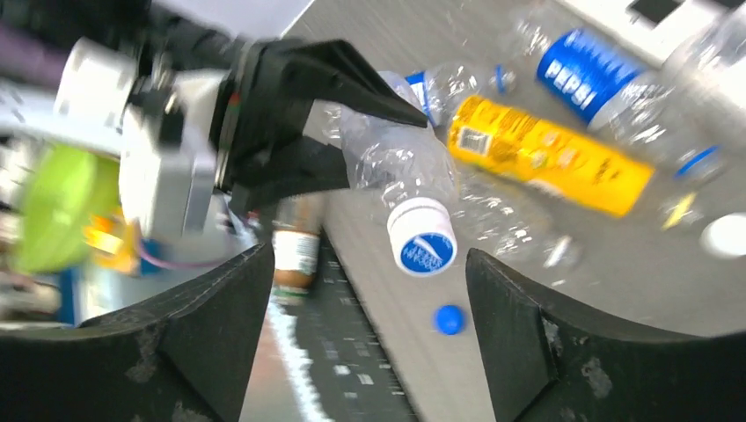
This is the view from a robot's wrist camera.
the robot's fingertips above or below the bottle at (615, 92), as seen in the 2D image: Below
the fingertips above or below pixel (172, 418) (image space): Above
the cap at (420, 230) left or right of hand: Right
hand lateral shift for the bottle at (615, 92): Right 20.3 cm
